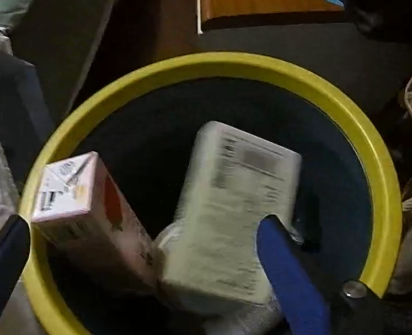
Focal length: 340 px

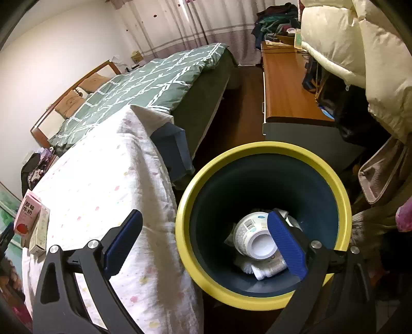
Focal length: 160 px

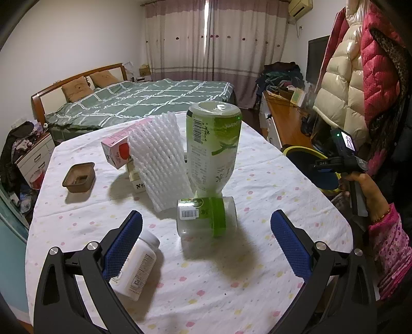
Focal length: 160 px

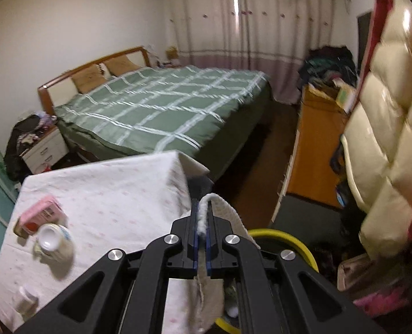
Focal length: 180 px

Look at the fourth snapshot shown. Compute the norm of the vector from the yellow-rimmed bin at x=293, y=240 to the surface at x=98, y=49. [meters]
3.058
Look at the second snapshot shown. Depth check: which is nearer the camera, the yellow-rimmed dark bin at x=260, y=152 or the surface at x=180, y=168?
yellow-rimmed dark bin at x=260, y=152
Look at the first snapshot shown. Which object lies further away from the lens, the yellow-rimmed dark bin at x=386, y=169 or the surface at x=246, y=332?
surface at x=246, y=332
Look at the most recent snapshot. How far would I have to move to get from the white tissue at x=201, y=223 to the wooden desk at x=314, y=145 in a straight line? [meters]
0.888
